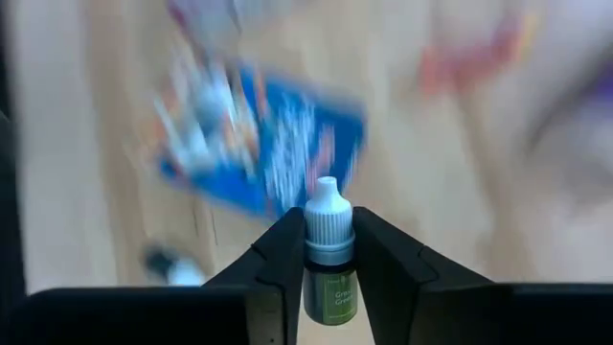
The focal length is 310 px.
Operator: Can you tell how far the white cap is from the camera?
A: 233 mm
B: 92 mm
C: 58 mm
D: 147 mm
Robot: B: 92 mm
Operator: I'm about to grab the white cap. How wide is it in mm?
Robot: 14 mm
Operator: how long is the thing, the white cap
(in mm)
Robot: 27 mm
